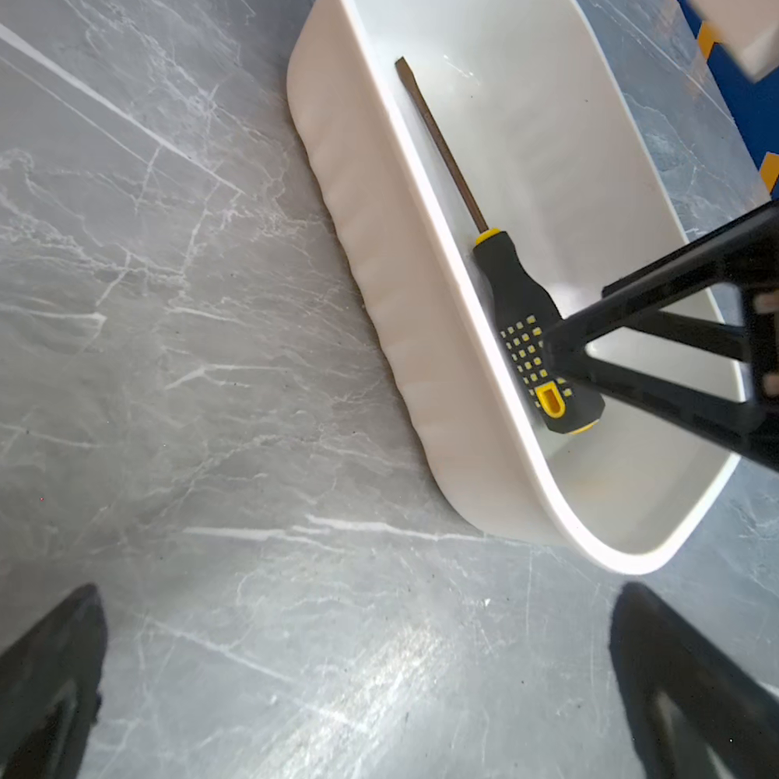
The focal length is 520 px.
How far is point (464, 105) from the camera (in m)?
0.297
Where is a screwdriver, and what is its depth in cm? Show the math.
Pixel: (570, 405)
Endpoints: (395, 63), (581, 431)
Size in the image = √((581 - 395)² + (431 - 63)²) = 412 px
Actual size ≈ 19.5 cm
Depth = focal length × actual size / size in the image = 520 × 19.5 / 412 = 24.6 cm
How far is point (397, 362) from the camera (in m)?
0.205
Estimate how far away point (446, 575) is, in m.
0.203
